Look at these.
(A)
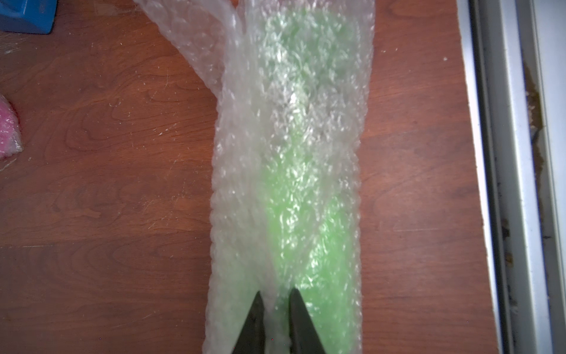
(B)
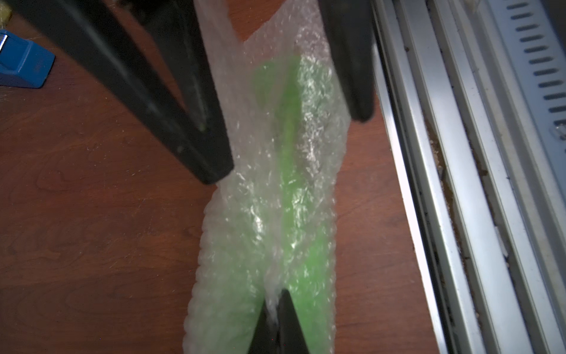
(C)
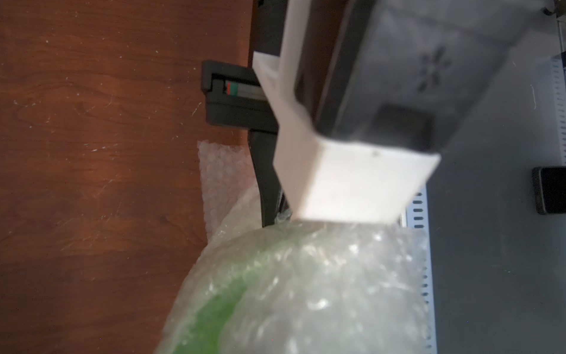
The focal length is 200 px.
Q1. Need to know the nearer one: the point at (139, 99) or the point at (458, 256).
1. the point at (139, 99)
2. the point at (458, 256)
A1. 1

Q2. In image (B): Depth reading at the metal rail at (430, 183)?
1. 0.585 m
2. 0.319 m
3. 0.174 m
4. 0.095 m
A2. 3

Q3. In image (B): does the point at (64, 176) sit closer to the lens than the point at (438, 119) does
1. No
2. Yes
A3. 1

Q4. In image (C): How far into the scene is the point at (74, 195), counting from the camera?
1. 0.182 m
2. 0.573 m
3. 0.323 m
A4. 1

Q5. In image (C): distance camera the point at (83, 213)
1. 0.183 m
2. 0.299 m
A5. 1

